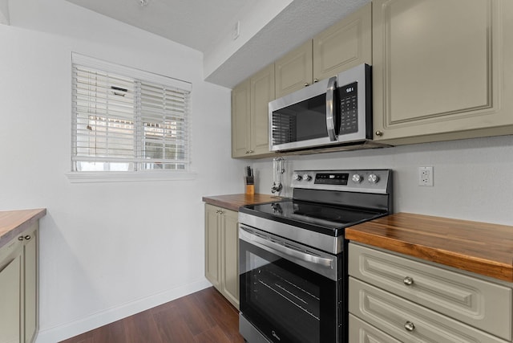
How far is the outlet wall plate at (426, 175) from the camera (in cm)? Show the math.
Edges: (425, 166), (425, 186)
Actual size ≈ 11.7 cm
Size in the image = 186 − 166 = 20 px
Focal length ≈ 230 px
Distance = focal length × actual size ÷ size in the image = 230 × 11.7 ÷ 20 = 134.6 cm
